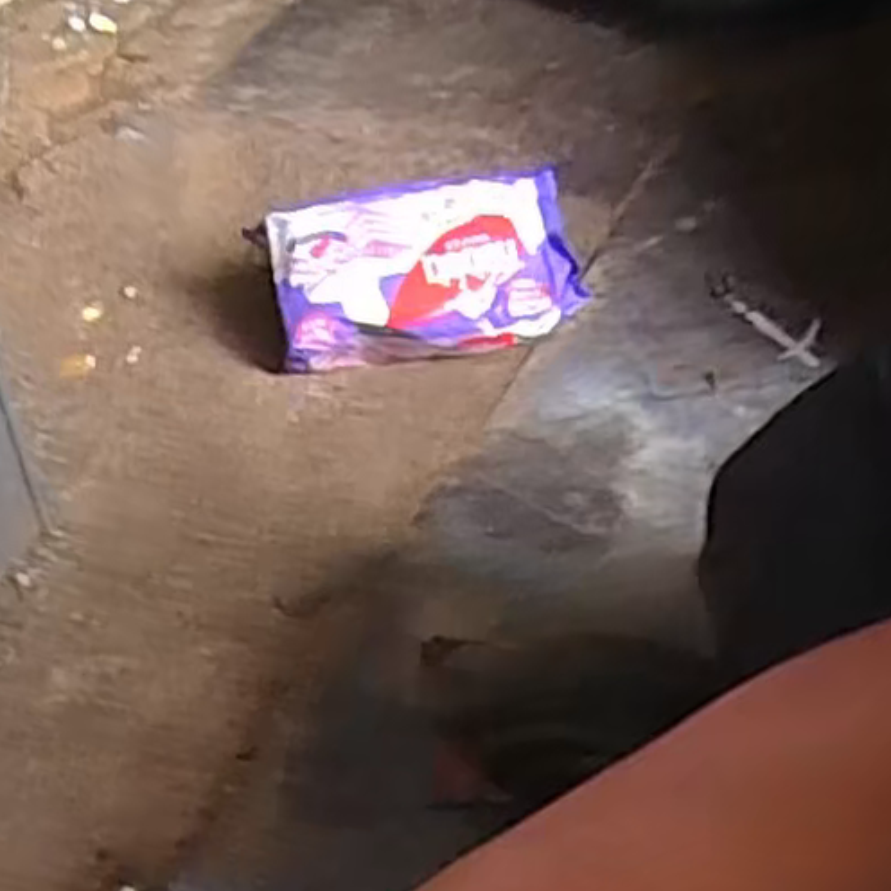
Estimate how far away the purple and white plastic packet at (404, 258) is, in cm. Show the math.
Edge pixels: (273, 297), (574, 254)
Actual size: about 16.3 cm
Size in pixels = sqrt((574 - 273)^2 + (297 - 254)^2) = 304 px
Focal length: about 1260 px
Distance = focal length * actual size / size in pixels = 1260 * 16.3 / 304 = 67.6 cm
